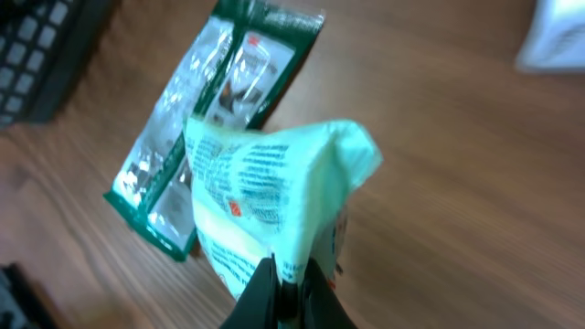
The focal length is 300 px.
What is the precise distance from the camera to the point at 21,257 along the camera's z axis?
17.42 inches

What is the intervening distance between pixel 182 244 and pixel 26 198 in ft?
1.08

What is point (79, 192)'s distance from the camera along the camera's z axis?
0.41 meters

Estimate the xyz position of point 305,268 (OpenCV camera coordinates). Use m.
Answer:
(0.005, 0.030, 0.084)

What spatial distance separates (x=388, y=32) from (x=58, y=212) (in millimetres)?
487

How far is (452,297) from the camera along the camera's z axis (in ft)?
0.73

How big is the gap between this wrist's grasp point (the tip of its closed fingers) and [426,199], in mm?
182

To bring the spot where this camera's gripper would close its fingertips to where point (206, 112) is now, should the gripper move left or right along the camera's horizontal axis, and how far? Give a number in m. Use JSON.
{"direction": "left", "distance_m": 0.091}

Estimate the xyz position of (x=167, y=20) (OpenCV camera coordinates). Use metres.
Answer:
(-0.159, -0.187, 0.385)

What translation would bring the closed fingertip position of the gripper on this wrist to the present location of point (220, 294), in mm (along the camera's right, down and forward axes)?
(-70, 99, 207)

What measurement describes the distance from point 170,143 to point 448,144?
28.2cm

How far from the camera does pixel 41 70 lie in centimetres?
41.4

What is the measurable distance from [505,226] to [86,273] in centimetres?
46.7

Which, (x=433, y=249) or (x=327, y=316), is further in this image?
(x=433, y=249)

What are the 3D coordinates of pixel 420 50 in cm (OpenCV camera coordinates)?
(11.4, -9.9, 25.7)

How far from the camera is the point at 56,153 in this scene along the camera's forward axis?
44.2cm

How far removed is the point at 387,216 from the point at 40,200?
1.628ft

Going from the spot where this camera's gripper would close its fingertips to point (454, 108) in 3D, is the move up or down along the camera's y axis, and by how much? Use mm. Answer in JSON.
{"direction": "up", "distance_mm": 80}

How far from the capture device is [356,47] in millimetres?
280

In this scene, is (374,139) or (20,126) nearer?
(374,139)

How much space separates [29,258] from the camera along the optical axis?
434mm

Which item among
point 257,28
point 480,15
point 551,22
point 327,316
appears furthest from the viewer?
point 257,28

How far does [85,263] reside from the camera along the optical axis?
0.39 m

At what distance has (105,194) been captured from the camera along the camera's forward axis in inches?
13.99

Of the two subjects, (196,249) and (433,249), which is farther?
(196,249)

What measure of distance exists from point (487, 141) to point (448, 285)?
0.379 ft

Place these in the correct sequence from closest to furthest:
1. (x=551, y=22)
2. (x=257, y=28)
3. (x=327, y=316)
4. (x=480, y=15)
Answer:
(x=327, y=316), (x=551, y=22), (x=480, y=15), (x=257, y=28)
